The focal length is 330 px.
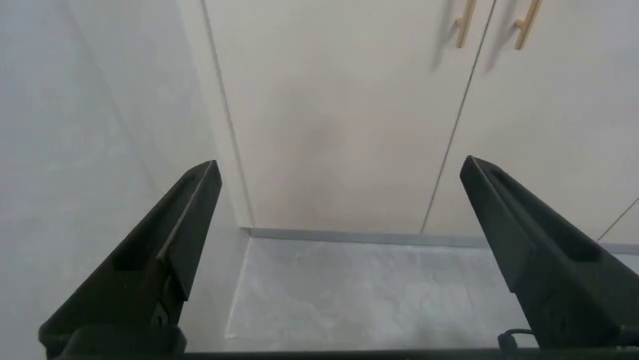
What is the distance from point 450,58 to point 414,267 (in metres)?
0.49

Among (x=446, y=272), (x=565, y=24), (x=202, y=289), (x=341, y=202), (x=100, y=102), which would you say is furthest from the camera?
(x=446, y=272)

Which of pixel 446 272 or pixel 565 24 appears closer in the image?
pixel 565 24

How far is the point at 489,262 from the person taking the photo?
2.581 feet

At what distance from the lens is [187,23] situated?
425 mm

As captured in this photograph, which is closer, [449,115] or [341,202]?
[449,115]

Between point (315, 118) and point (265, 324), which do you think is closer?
point (315, 118)

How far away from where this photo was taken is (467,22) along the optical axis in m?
0.42

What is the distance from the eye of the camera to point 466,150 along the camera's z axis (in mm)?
568

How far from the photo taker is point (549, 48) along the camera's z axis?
0.45m

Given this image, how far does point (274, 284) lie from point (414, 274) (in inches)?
12.95

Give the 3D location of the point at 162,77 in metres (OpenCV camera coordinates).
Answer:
(-0.170, -0.120, 0.361)

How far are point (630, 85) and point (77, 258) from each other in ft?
2.41

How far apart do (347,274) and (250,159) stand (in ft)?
1.20

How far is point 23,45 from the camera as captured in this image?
211mm

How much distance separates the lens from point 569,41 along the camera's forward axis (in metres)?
0.44

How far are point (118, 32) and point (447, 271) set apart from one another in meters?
0.77

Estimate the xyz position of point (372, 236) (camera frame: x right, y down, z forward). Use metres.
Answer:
(0.141, 0.126, 0.806)

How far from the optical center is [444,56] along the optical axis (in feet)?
1.49

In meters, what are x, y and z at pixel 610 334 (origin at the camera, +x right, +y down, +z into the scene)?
(0.059, 0.029, 0.064)

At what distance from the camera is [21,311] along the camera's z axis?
22.3 cm

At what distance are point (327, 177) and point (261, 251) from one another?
0.981 ft

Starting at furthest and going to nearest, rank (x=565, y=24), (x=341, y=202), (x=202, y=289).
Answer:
1. (x=341, y=202)
2. (x=202, y=289)
3. (x=565, y=24)
